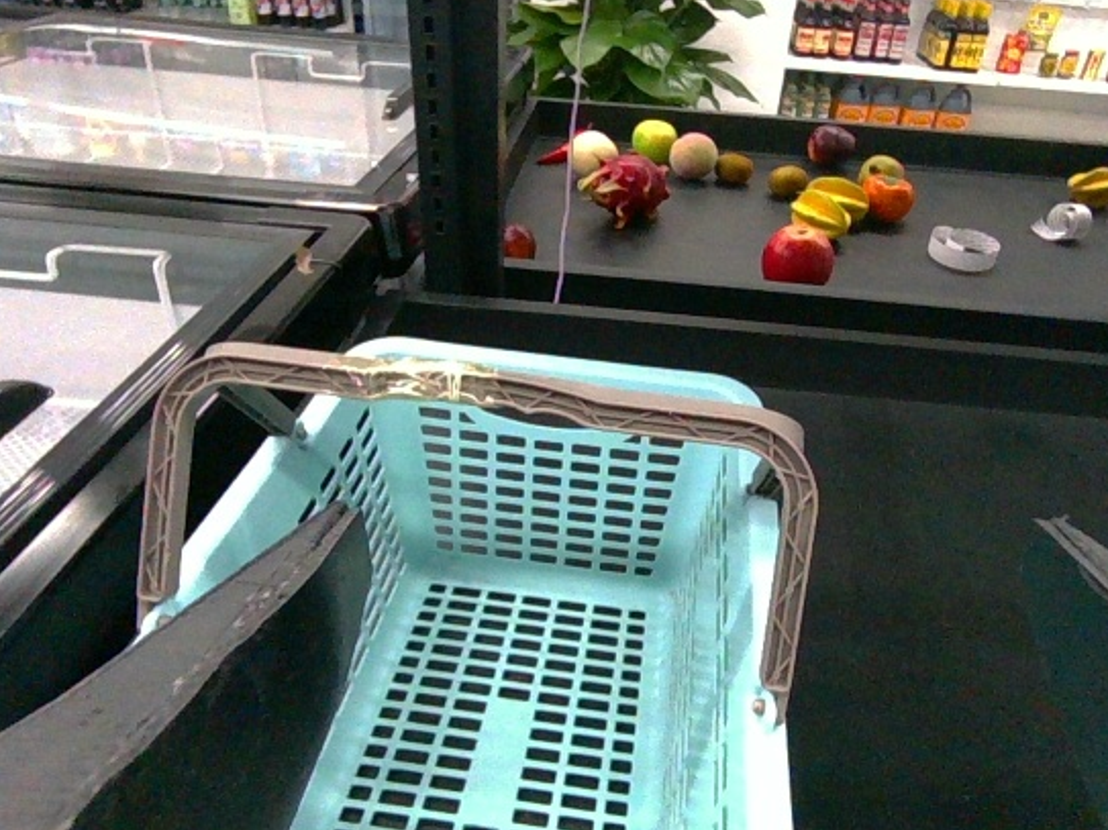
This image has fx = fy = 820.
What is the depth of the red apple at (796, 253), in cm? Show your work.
True span ~ 9.3 cm
Opposite edges: (764, 250), (833, 257)
Apparent span = sqrt((833 - 764)**2 + (257 - 250)**2) = 69 px
Distance from the camera = focal length * true span / apparent span = 820 * 9.3 / 69 = 110.5 cm
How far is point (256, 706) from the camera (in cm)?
7.6
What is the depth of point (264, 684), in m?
0.077
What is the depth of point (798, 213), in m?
1.295
